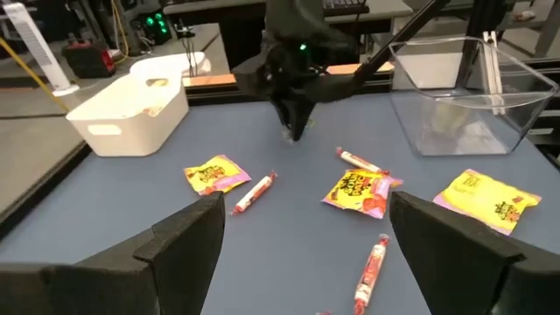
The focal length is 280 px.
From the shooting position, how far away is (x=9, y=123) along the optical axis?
2813 millimetres

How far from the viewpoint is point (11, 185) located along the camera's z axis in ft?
6.424

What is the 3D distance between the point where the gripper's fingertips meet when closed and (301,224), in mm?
232

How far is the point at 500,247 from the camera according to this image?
6.4 centimetres

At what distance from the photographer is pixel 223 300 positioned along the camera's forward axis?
272 millimetres

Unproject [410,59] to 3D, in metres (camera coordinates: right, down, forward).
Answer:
(0.239, -0.186, 0.523)

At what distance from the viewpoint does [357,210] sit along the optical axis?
32.8cm

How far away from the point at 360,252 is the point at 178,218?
256 mm

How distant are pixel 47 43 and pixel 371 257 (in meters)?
4.543

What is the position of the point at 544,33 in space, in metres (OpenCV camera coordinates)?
(2.002, -0.964, 2.144)

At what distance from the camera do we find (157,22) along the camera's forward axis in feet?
13.607

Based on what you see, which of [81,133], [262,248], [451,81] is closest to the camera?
[262,248]

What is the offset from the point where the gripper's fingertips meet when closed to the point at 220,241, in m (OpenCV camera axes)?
(-0.032, 0.010, -0.009)

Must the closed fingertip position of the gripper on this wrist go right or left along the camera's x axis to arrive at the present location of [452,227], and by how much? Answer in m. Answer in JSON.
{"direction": "right", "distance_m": 0.034}

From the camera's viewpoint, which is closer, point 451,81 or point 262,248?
point 262,248

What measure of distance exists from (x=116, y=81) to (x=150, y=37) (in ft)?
14.146

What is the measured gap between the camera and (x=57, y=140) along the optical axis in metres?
2.413

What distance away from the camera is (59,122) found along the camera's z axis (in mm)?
2687

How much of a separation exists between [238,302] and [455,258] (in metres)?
0.241

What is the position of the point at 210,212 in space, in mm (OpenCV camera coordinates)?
(-22, 16, 89)

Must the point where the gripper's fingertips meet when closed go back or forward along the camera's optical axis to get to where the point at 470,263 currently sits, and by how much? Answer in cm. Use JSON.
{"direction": "back", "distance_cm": 4.2}

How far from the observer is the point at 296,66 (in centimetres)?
35.7

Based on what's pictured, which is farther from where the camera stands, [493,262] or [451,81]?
[451,81]

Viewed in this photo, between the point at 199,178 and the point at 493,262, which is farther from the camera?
the point at 199,178

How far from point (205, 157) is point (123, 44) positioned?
4187mm

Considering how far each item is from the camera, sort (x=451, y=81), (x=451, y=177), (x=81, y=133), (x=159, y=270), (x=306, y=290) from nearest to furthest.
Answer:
(x=159, y=270), (x=306, y=290), (x=451, y=177), (x=81, y=133), (x=451, y=81)

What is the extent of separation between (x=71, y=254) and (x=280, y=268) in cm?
25.6
